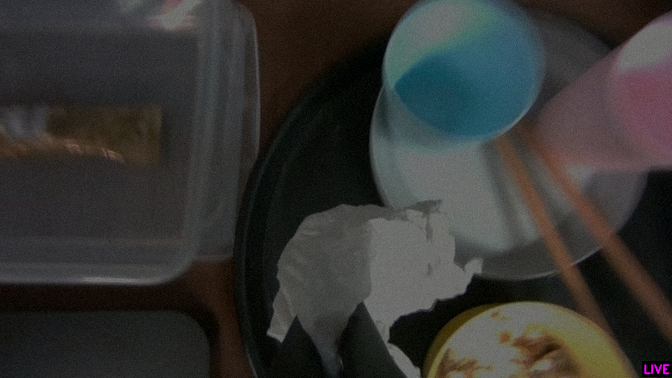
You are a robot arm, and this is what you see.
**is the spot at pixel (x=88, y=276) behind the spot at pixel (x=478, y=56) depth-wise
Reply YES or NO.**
YES.

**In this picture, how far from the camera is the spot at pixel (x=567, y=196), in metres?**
0.242

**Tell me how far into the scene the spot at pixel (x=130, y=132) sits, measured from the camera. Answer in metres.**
0.235

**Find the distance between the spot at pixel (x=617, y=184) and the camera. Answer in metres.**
0.235

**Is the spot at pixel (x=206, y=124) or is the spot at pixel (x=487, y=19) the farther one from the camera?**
spot at pixel (x=206, y=124)

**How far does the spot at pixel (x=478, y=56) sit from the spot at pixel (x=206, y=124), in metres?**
0.191

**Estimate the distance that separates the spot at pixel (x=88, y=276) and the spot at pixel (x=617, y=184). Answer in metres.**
0.382

